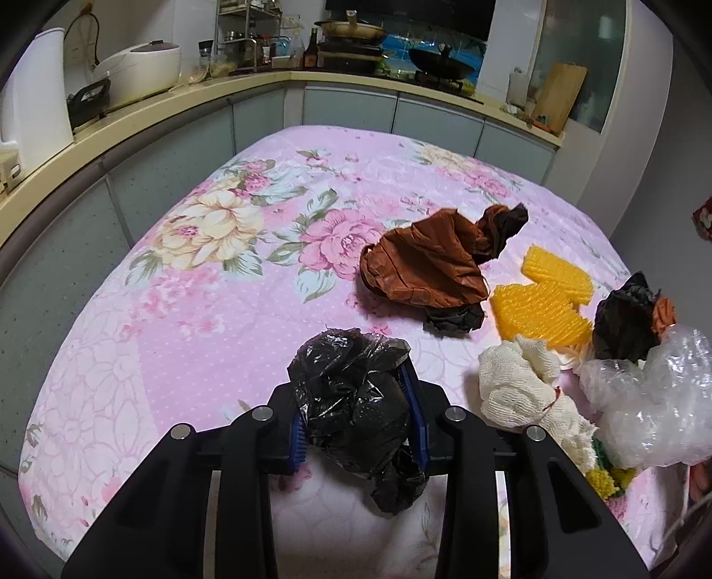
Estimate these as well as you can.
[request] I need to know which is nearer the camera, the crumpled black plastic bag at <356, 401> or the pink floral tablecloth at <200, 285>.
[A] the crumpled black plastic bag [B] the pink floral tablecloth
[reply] [A]
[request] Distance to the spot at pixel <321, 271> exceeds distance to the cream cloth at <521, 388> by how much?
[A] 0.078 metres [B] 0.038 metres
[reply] [A]
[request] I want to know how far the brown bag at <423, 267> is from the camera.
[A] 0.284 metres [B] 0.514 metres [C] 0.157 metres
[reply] [C]
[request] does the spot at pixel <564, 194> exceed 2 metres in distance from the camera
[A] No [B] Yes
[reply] [A]
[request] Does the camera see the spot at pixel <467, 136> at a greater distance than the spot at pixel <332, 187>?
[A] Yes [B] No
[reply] [A]
